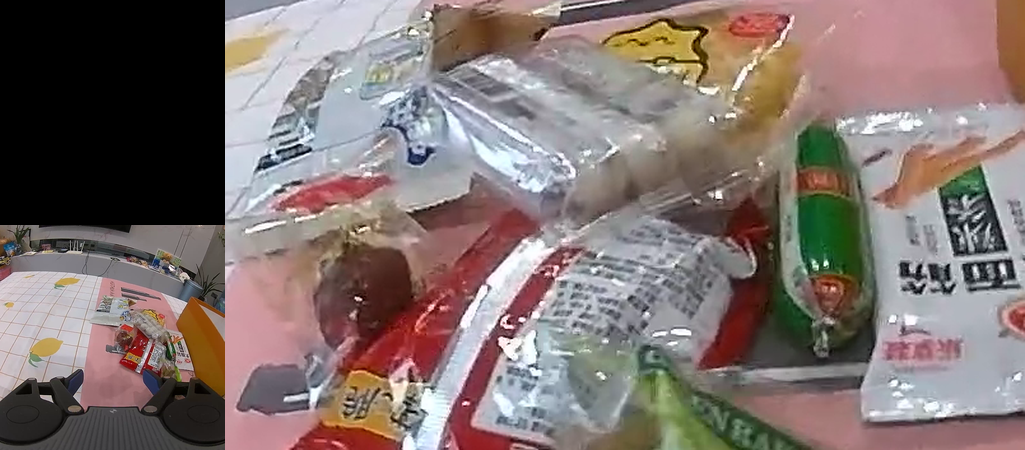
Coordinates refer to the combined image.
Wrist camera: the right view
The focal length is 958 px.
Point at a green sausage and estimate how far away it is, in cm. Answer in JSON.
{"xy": [815, 238], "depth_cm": 21.5}
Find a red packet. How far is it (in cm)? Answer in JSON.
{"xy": [442, 395], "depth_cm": 19.7}
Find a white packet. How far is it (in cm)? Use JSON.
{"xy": [988, 276], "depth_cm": 21.0}
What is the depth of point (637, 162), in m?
0.22
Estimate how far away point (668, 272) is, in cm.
20.3
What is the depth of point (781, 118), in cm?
27.1
